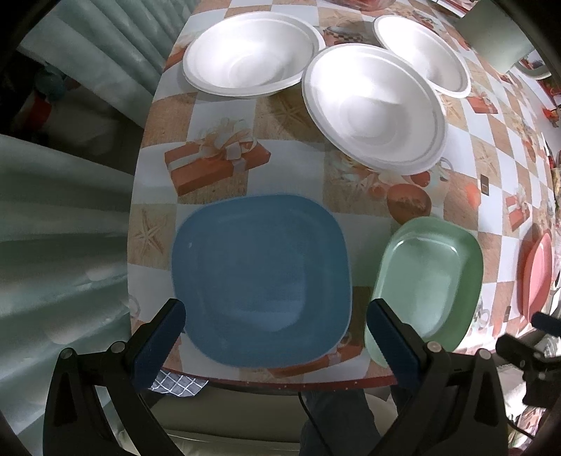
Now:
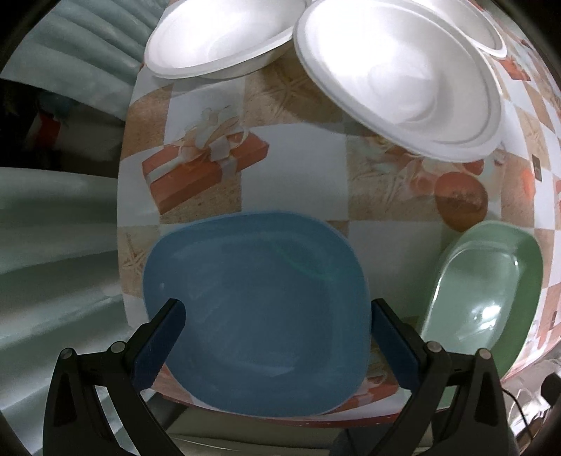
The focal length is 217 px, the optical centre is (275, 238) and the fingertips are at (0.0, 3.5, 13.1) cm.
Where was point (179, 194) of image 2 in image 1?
[197, 181]
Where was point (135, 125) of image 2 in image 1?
[160, 120]
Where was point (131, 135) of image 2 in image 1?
[155, 128]
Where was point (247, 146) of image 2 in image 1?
[254, 152]
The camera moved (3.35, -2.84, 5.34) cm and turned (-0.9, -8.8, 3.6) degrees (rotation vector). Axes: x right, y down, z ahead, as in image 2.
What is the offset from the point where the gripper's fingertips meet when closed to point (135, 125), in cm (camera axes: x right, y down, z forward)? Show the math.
Same point in image 1: (160, 120)
Lens distortion: too large to triangulate
Depth by eye ≈ 18.7 cm
Right of the camera ≈ -16.3 cm
Down from the camera ≈ -13.2 cm
Offset = (right, down, depth) − fingertips = (-16.3, -13.2, 18.7) − (0.0, 3.5, 13.1) = (-16.3, -16.7, 5.6) cm
If I closed now, would that point be between the fingertips? no
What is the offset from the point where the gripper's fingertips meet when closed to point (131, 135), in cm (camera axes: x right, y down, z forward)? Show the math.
Same point in image 1: (155, 128)
Lens distortion: too large to triangulate
Depth by eye ≈ 18.9 cm
Right of the camera ≈ -16.8 cm
Down from the camera ≈ -12.0 cm
Offset = (right, down, depth) − fingertips = (-16.8, -12.0, 18.9) − (0.0, 3.5, 13.1) = (-16.8, -15.5, 5.8) cm
If I closed now, would that point be between the fingertips? no
